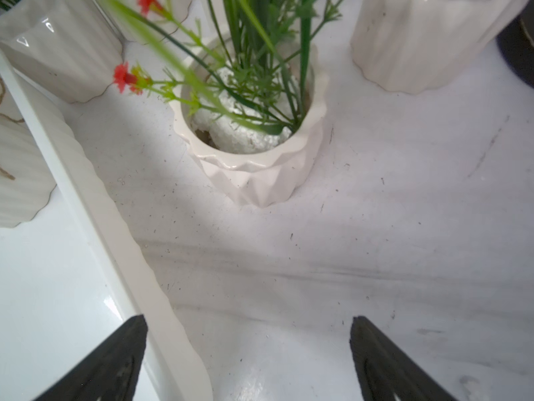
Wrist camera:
tool tip to the potted gypsophila near x=261, y=131 along axis - 6 centimetres
fingertip approach distance the pot near x=259, y=178 - 5 centimetres
Aim at the pot near x=259, y=178 image vertical direction - Up
horizontal and vertical fingertip correction for the potted gypsophila near x=261, y=131 - 1 centimetre right / 6 centimetres up
